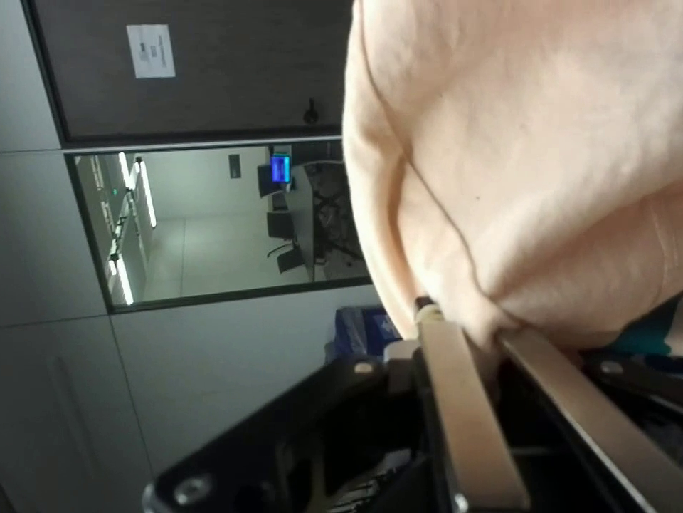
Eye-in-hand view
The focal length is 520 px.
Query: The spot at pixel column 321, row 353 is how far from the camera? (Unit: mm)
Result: I'd estimate 4509 millimetres.
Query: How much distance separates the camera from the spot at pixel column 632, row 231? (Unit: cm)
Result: 13.0 centimetres from the camera.
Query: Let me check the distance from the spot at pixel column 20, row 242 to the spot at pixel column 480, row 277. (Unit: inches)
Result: roughly 144.2 inches
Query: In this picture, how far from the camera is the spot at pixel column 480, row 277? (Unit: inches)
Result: Approximately 5.1 inches.
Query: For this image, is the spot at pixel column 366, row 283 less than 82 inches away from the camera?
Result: nope
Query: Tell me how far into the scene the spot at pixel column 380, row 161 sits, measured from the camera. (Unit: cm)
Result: About 14.4 centimetres.
